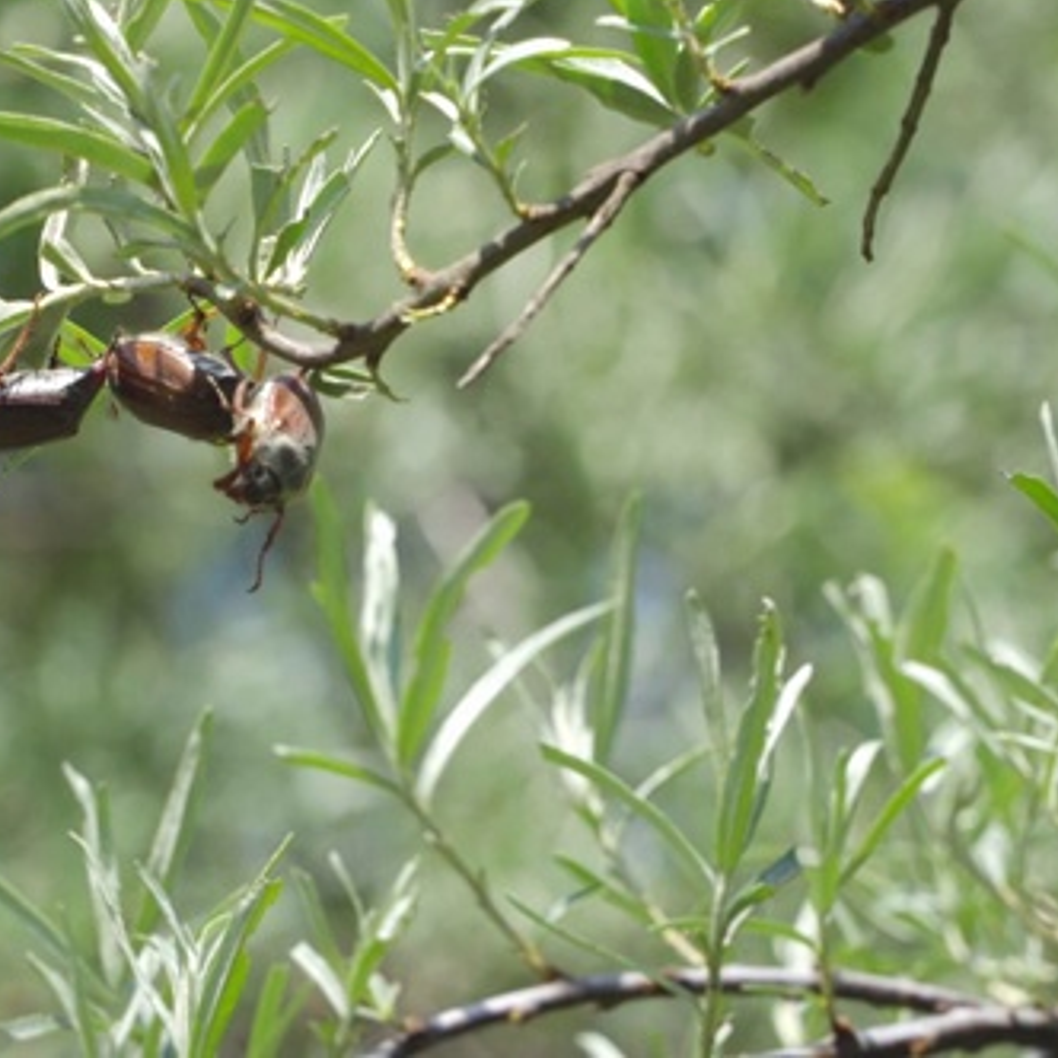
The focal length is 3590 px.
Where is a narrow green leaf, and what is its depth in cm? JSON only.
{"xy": [616, 635], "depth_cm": 47.3}
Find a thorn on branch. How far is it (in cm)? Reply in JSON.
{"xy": [909, 119], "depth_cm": 40.5}
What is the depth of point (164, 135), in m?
0.38
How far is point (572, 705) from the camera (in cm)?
49.9
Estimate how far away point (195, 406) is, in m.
0.39
